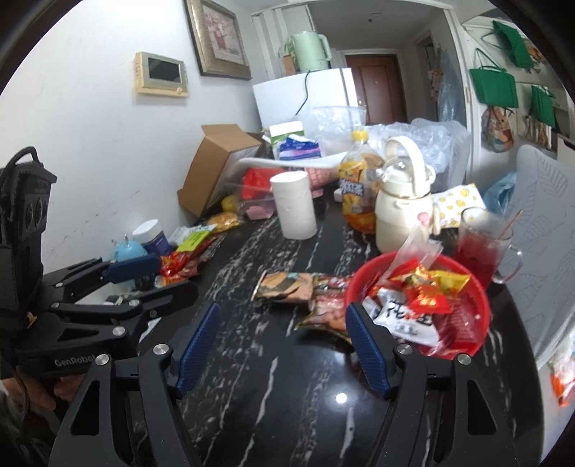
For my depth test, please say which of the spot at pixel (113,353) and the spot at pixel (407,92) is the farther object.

The spot at pixel (407,92).

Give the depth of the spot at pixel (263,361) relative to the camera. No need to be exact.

25 cm.

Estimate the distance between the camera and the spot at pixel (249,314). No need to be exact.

32 cm.

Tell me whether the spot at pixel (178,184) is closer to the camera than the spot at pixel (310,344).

No.

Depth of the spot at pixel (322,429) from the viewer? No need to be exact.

16 cm.

